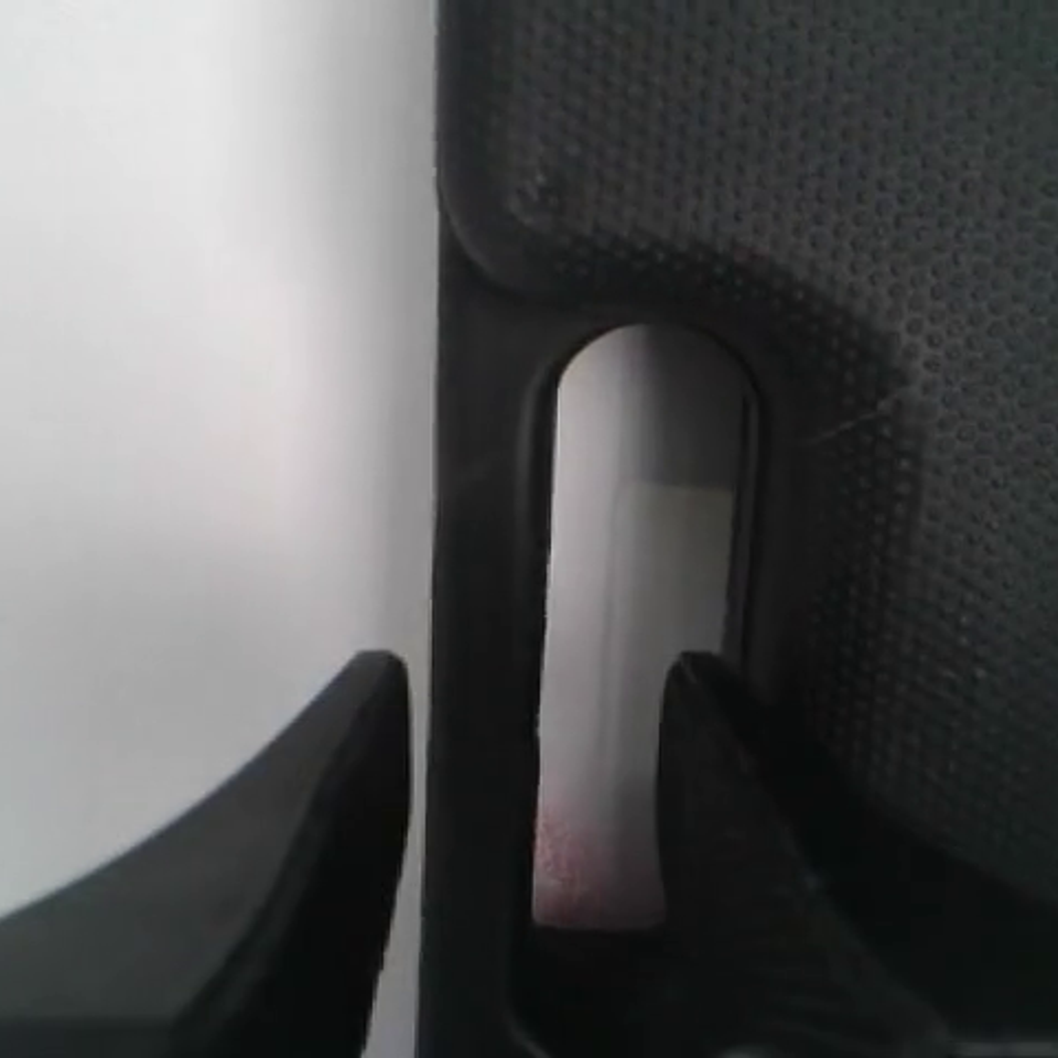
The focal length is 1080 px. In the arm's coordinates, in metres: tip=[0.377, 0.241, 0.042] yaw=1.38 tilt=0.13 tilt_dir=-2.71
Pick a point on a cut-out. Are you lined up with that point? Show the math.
Cut-out: pixel (644, 554)
Spot straight below the gripper: (537, 762)
Offset right in the picture ≈ 0.014 m
Offset up in the picture ≈ 0.011 m
Picture right, in the arm's axes = (cos(yaw), sin(yaw)) = (cos(1.38), sin(1.38)) = (0.190, 0.982)
Picture up, in the arm's axes = (-sin(yaw), cos(yaw)) = (-0.982, 0.190)
Move = offset right * picture right + offset up * picture up = 0.014 * (0.190, 0.982) + 0.011 * (-0.982, 0.190) = (-0.008, 0.016) m
New position = tip + move = (0.377, 0.241) + (-0.008, 0.016) = (0.369, 0.257) m
Length of the move = sqrt((-0.008)^2 + 0.016^2) = 0.018 m
Lined up (within 0.02 m)? 0.018 < 0.02, so yes
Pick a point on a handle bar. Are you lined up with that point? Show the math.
Handle bar: pixel (483, 574)
Spot straight below the gripper: (537, 762)
Offset right in the picture ≈ -0.006 m
Offset up in the picture ≈ 0.022 m
Picture right, in the arm's axes = (cos(yaw), sin(yaw)) = (cos(1.38), sin(1.38)) = (0.190, 0.982)
Picture up, in the arm's axes = (-sin(yaw), cos(yaw)) = (-0.982, 0.190)
Move = offset right * picture right + offset up * picture up = -0.006 * (0.190, 0.982) + 0.022 * (-0.982, 0.190) = (-0.023, -0.002) m
New position = tip + move = (0.377, 0.241) + (-0.023, -0.002) = (0.354, 0.239) m
Length of the move = sqrt((-0.023)^2 + (-0.002)^2) = 0.023 m
Lined up (within 0.02 m)? 0.023 >= 0.02, so no
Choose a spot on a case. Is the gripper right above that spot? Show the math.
Case: pixel (986, 289)
Spot straight below the gripper: (537, 762)
Offset right in the picture ≈ 0.041 m
Offset up in the picture ≈ 0.056 m
Picture right, in the arm's axes = (cos(yaw), sin(yaw)) = (cos(1.38), sin(1.38)) = (0.190, 0.982)
Picture up, in the arm's axes = (-sin(yaw), cos(yaw)) = (-0.982, 0.190)
Move = offset right * picture right + offset up * picture up = 0.041 * (0.190, 0.982) + 0.056 * (-0.982, 0.190) = (-0.047, 0.051) m
New position = tip + move = (0.377, 0.241) + (-0.047, 0.051) = (0.330, 0.292) m
Length of the move = sqrt((-0.047)^2 + 0.051^2) = 0.069 m
Lined up (within 0.02 m)? 0.069 >= 0.02, so no
